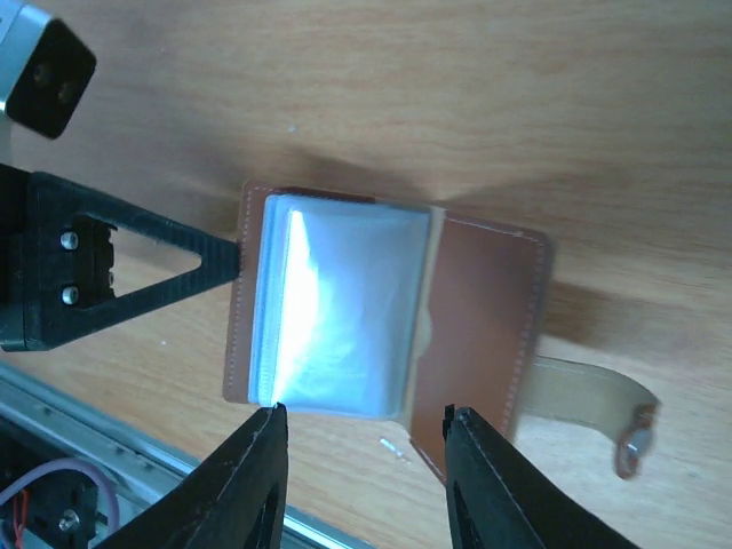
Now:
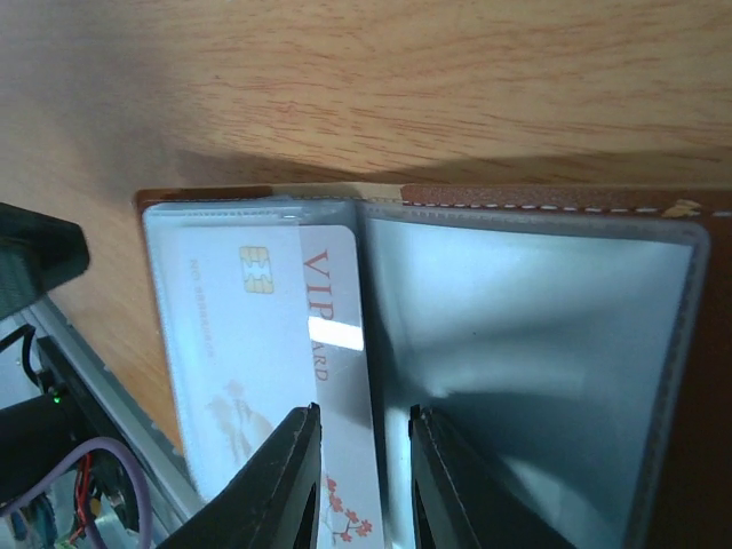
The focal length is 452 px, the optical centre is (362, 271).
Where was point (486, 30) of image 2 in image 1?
[437, 169]
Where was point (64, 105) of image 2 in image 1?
[74, 167]
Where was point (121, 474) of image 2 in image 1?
[82, 489]
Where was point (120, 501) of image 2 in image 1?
[67, 527]
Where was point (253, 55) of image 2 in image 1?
[304, 160]
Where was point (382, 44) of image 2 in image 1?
[389, 167]
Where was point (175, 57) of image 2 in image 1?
[234, 152]
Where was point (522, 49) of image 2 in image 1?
[451, 178]
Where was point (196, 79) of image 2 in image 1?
[252, 166]
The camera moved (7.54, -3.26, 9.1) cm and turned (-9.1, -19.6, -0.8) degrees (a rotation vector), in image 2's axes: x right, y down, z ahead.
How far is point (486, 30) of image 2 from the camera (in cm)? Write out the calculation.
In image 1: (437, 169)
Lens distortion: small
With the camera's turn undone = (437, 169) rotated by (9.1, 19.6, 0.8) degrees = (625, 72)
Shift in x = 625 - 486 = 139 px
Pixels from centre = 625 - 362 = 263 px
Depth = (focal length × move right - pixels from centre × move ahead) / shift = (452 × 7.54 - 263 × 9.1) / 139 = (3408.08 - 2393.3) / 139 = 1014.78 / 139 = 7.3 cm
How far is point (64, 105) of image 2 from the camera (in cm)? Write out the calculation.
In image 1: (74, 167)
Lens distortion: small
With the camera's turn undone = (74, 167) rotated by (9.1, 19.6, 0.8) degrees = (252, 105)
Shift in x = 252 - 64 = 188 px
Pixels from centre = 252 - 362 = -110 px
Depth = (focal length × move right - pixels from centre × move ahead) / shift = (452 × 7.54 - (-110) × 9.1) / 188 = (3408.08 - (-1001)) / 188 = 4409.08 / 188 = 23.5 cm
